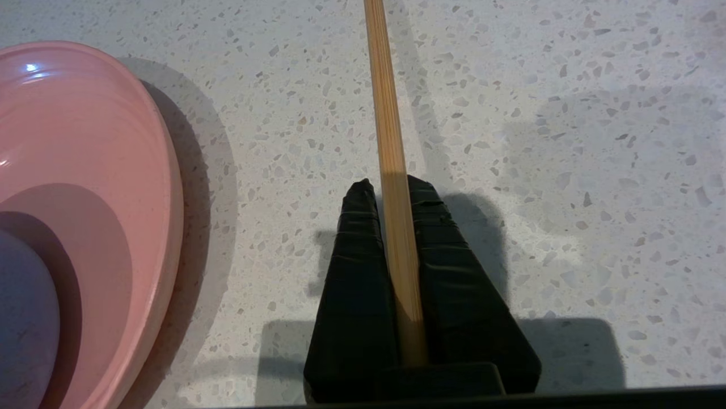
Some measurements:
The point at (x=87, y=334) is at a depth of 16 centimeters.
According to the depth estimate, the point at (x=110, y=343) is 15 centimeters from the camera.
